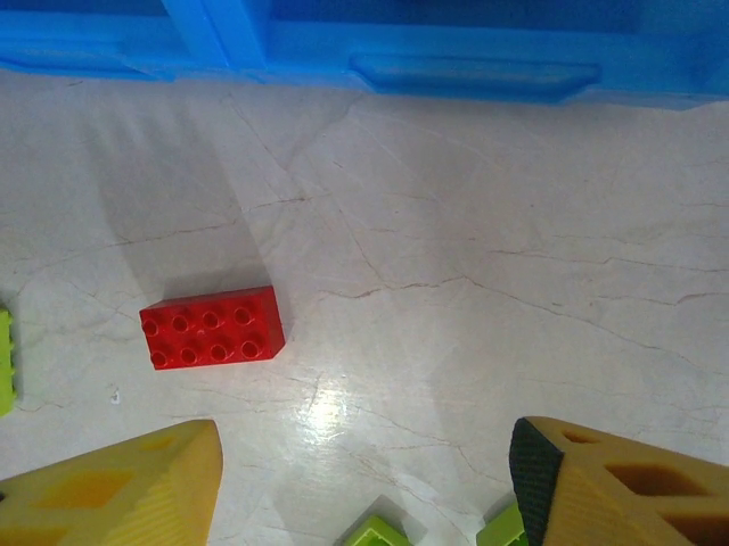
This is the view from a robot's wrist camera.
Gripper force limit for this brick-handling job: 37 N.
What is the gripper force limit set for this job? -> The gripper force limit is set to 37 N.
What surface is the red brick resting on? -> A pale, marble-look surface with veins
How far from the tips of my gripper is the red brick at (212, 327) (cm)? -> Roughly 13.3 centimetres
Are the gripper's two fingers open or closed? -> The gripper's fingers are open, with a wide gap between them.
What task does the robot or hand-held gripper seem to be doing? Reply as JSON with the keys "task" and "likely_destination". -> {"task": "picking up toy bricks", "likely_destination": "blue bin"}
